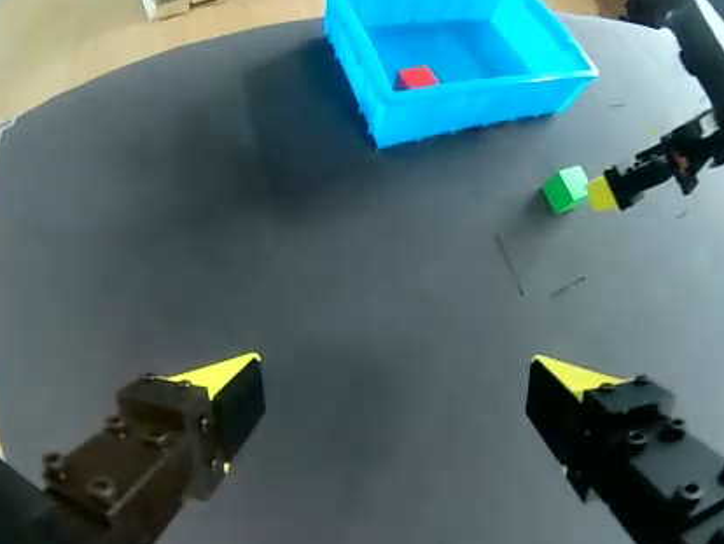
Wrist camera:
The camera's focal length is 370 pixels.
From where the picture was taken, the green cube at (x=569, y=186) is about 26 centimetres away.
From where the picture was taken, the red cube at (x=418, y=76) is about 27 centimetres away.
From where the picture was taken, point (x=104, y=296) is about 24 centimetres away.
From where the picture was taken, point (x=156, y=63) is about 30 centimetres away.
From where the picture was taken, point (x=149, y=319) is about 24 centimetres away.
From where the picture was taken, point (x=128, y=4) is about 120 centimetres away.
